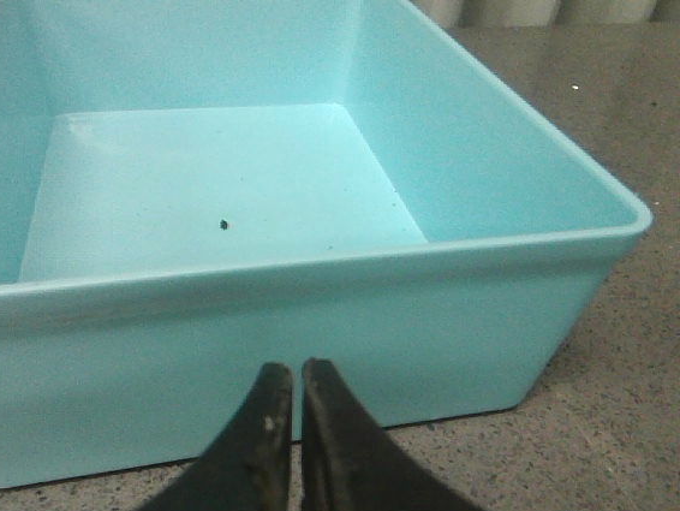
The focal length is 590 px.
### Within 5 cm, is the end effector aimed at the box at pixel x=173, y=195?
No

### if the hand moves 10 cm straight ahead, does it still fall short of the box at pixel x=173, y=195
Yes

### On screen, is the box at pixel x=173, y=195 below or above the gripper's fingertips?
Above

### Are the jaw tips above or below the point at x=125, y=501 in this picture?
Above

